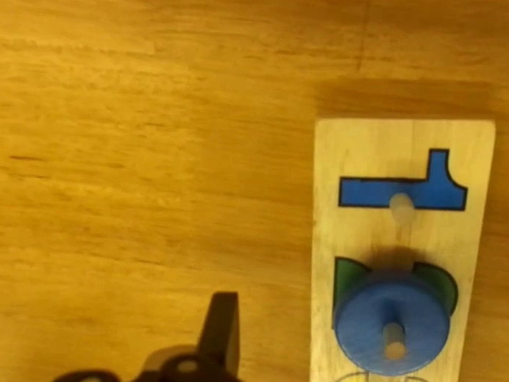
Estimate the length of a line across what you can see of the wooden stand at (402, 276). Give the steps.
Real span: about 5.3 cm
Edge pixels: (311, 275), (472, 278)
Span in the image = sqrt((472 - 311)^2 + (278 - 275)^2) = 161 px
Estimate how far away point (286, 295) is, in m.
0.199
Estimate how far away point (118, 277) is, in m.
0.202
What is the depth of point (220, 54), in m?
0.166
